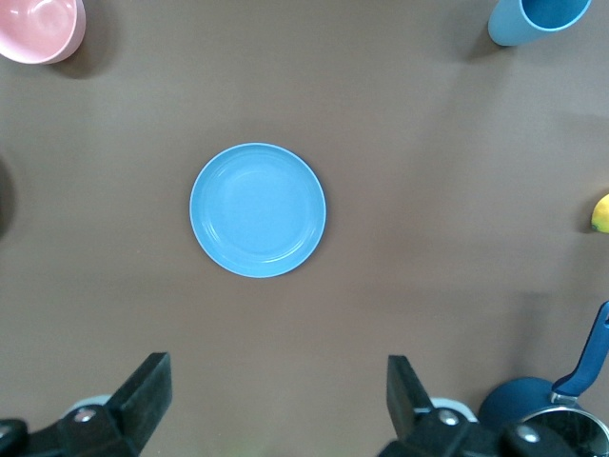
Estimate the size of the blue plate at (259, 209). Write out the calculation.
True size ≈ 20.5 cm
Edge pixels: (189, 210), (326, 210)
Size in the image = 326 - 189 = 137 px
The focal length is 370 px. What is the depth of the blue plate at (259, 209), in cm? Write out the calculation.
Depth = focal length × true size / size in the image = 370 × 20.5 / 137 = 55.4 cm
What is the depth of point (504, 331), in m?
0.59
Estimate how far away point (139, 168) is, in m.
0.55
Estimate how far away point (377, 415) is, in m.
0.63
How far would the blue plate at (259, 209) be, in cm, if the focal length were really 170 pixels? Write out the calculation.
Depth = focal length × true size / size in the image = 170 × 20.5 / 137 = 25.4 cm
